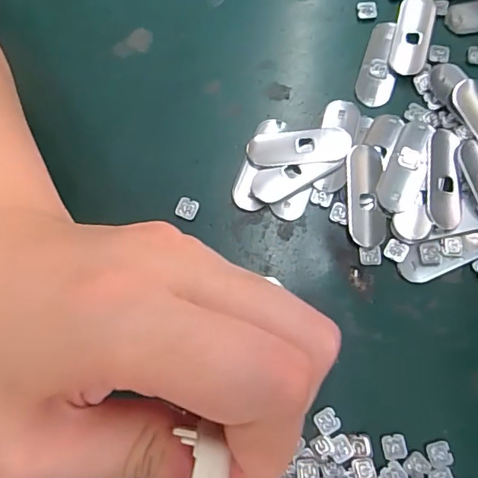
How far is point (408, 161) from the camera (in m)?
0.230
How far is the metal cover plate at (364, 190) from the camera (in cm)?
23.0
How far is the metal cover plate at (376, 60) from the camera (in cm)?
24.9
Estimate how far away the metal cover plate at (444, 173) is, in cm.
22.9
